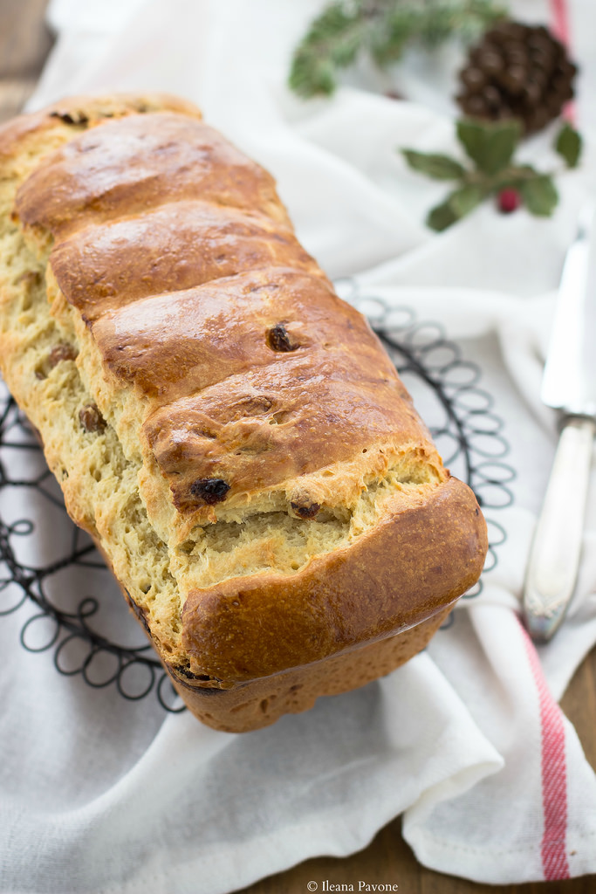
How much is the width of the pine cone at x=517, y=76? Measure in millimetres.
60 mm

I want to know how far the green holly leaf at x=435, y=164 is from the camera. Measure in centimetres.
60.9 cm

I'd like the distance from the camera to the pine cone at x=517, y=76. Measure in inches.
24.4 in

